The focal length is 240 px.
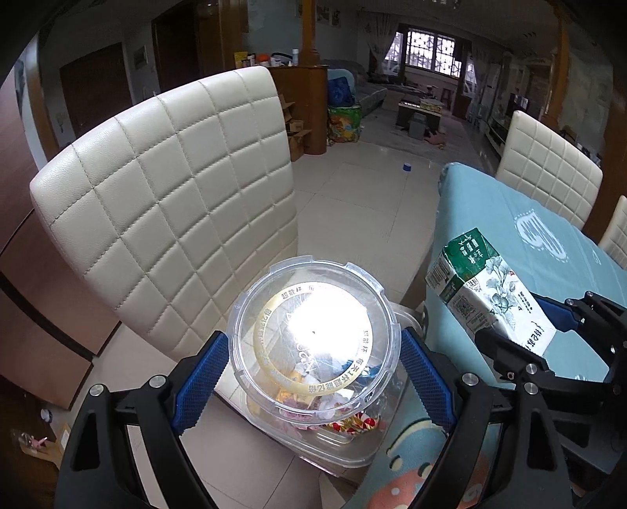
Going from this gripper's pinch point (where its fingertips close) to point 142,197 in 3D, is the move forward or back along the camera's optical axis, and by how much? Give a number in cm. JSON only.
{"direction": "forward", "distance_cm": 8.3}

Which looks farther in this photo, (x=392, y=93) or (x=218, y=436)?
(x=392, y=93)

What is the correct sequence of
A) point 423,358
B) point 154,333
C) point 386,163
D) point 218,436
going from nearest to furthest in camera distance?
point 423,358
point 154,333
point 218,436
point 386,163

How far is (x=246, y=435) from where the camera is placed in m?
0.71

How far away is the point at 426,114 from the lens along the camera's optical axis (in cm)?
232.5

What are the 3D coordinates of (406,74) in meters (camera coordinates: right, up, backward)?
(2.093, 4.317, -3.848)

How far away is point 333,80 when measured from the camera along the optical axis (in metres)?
1.94

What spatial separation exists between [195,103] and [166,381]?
312 mm

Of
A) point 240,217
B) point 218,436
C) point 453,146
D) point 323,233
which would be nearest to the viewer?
point 240,217

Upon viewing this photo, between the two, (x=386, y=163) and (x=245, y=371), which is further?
(x=386, y=163)

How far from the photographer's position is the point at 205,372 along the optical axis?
0.08 metres

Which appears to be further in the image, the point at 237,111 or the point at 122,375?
the point at 122,375

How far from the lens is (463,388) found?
0.06 m

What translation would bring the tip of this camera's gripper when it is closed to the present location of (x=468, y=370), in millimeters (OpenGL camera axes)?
(151, -67, -53)

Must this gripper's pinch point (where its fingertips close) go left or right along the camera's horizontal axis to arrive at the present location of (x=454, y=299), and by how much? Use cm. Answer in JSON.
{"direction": "right", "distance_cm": 9.1}

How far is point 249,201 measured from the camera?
1.224 ft

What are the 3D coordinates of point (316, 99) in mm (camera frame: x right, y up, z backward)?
(19, 1395, -1668)

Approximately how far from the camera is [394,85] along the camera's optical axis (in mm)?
3727

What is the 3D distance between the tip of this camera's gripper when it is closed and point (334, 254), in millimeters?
1169

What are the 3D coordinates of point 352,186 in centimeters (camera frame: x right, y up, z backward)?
(29.1, 58.9, -171.1)

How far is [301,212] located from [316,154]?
0.90m

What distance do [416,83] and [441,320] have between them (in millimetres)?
5988

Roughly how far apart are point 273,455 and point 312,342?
87.9 cm

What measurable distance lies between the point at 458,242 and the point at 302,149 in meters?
2.16

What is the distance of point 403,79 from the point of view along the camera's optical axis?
12.903 ft

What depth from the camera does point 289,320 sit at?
0.361 feet

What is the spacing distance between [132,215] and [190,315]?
0.18 m
